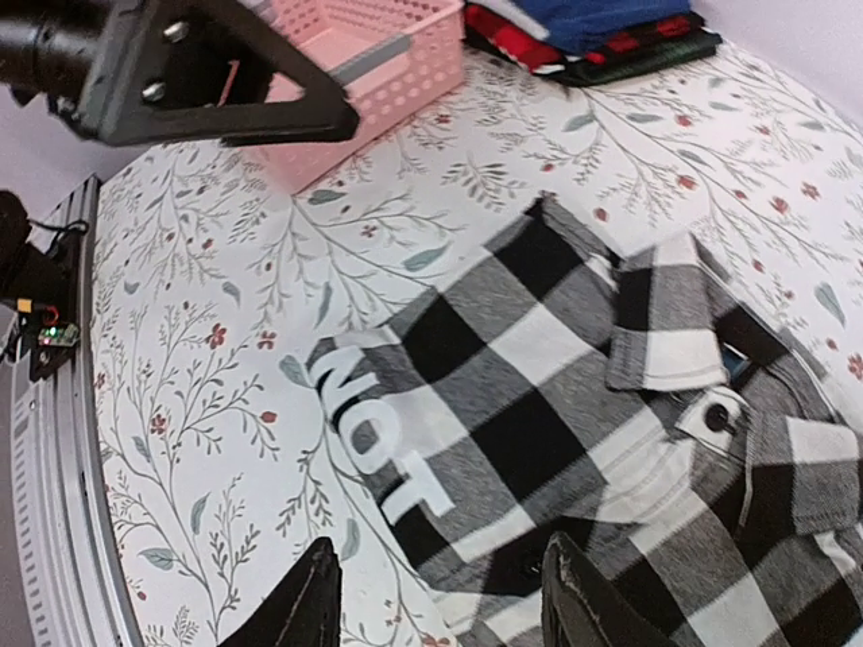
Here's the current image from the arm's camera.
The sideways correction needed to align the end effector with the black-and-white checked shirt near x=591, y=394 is 6.8 cm to the right.
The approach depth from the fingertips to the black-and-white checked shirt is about 9.7 cm.
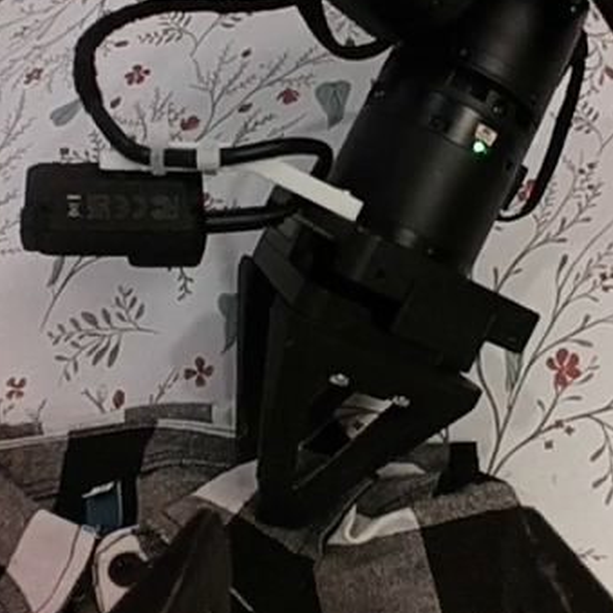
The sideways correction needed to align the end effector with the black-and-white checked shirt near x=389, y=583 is 0.8 cm to the right.
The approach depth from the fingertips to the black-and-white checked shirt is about 5.2 cm.
